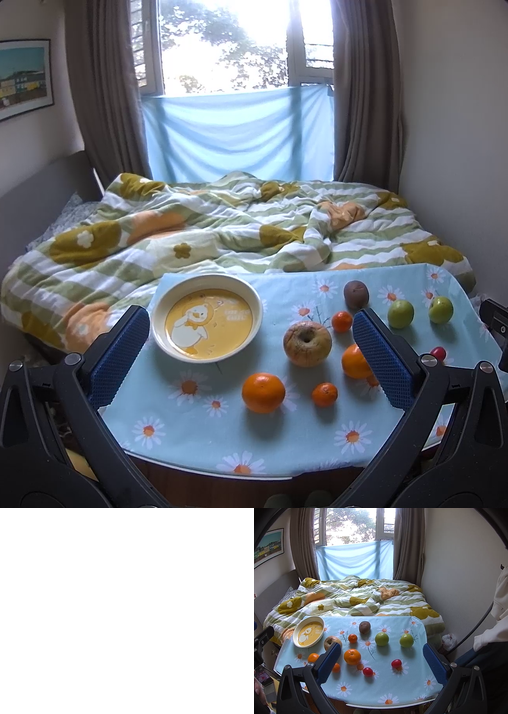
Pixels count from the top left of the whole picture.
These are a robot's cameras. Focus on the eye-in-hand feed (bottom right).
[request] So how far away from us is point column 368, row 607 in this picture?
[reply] Estimated at 75 cm.
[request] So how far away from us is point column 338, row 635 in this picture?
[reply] Estimated at 40 cm.
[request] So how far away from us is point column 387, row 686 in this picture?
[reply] Estimated at 25 cm.
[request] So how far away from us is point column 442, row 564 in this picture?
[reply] Estimated at 76 cm.
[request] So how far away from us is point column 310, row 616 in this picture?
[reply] Estimated at 44 cm.
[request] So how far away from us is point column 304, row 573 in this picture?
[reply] Estimated at 115 cm.
